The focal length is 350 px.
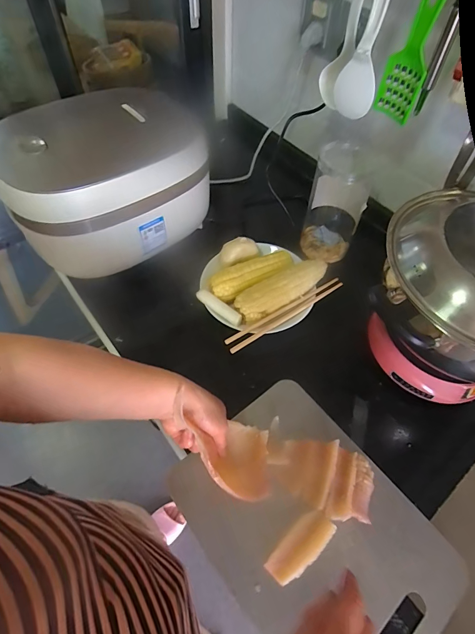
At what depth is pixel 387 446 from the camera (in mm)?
634

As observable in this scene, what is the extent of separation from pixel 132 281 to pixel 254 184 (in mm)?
374

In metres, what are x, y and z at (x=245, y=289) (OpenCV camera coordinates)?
(0.015, -0.045, 0.581)

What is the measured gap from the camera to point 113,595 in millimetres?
267

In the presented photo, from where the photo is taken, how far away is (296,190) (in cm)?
77.8

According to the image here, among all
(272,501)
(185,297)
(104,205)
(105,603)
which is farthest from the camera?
(185,297)

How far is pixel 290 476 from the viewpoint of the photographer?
18.38 inches

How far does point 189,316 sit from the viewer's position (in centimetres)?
63.7

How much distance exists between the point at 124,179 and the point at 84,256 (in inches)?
5.93

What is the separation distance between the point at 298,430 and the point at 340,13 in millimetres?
698

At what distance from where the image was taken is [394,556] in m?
0.422

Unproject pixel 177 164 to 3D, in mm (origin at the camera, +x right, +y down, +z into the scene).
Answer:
(-88, -230, 536)

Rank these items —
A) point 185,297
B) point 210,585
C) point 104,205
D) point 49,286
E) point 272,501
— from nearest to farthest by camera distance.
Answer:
point 272,501, point 104,205, point 185,297, point 210,585, point 49,286

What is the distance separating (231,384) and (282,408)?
0.277ft

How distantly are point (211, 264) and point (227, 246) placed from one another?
4.2cm

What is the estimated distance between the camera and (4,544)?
210 millimetres

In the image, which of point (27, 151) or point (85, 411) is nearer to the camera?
point (85, 411)

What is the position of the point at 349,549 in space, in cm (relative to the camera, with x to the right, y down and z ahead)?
(13.9, 28.9, 43.7)

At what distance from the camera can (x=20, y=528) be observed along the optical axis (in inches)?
8.95

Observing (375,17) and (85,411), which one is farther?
(375,17)

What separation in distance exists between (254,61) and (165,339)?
72.8cm

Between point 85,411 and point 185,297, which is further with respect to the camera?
point 185,297

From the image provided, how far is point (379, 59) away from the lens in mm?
581
